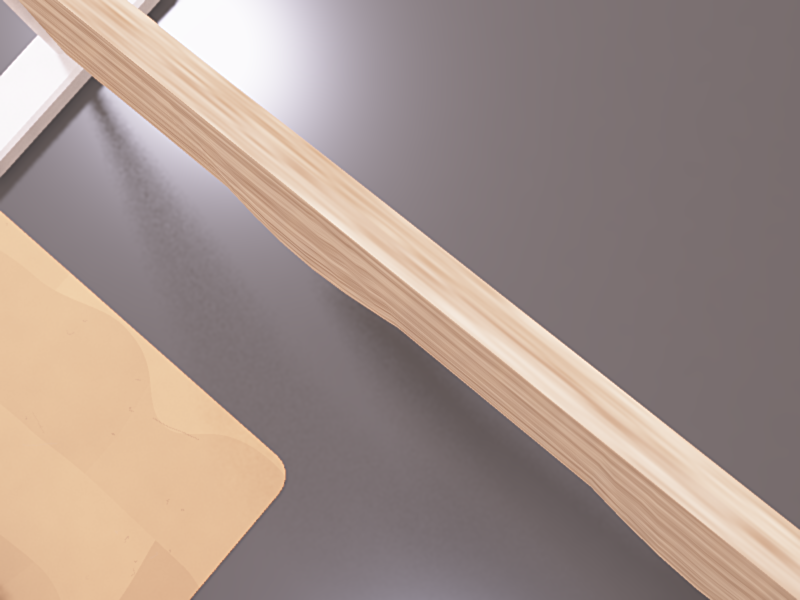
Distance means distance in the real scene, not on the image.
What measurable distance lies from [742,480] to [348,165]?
205mm

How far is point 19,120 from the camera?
0.61m

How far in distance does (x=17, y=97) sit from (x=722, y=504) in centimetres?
42.8

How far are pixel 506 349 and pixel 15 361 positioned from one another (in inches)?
13.61

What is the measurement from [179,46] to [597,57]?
0.890ft

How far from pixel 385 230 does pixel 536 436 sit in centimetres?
9.2

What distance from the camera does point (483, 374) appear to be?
0.34 meters

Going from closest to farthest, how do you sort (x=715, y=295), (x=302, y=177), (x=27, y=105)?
(x=302, y=177) < (x=715, y=295) < (x=27, y=105)

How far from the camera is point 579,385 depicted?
0.29 m

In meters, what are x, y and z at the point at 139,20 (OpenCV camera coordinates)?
(-0.064, -0.069, 0.340)

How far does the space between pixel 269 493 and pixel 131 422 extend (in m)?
0.07

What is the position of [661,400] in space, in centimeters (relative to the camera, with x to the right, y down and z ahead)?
(9.9, 3.8, 52.3)

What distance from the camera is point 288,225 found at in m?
0.37

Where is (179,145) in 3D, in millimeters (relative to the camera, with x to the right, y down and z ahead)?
(-69, -48, 429)

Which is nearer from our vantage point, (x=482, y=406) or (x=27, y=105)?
(x=482, y=406)

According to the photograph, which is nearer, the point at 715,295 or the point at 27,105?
the point at 715,295

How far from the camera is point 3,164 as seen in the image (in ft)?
1.99

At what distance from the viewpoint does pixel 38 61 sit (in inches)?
24.12

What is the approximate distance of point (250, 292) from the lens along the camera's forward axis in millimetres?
572

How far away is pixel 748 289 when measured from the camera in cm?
52.7

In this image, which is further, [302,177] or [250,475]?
[250,475]

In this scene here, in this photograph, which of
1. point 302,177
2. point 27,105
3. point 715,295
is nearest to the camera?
point 302,177

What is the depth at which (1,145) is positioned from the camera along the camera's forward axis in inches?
23.79
